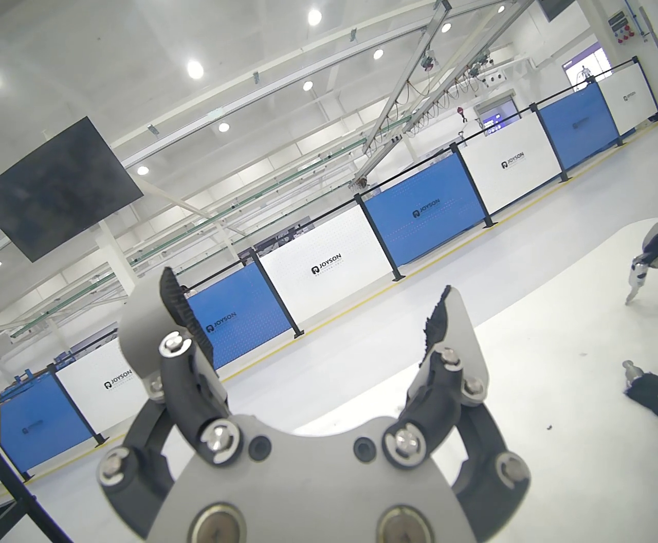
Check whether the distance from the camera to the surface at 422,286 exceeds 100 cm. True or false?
True.

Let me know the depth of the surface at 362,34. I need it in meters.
4.432 m.

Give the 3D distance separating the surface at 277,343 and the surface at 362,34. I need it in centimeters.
579.2 cm.

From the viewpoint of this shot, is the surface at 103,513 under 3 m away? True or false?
True.

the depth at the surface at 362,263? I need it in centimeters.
289.2 cm.

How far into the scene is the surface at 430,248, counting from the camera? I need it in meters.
3.026 m.

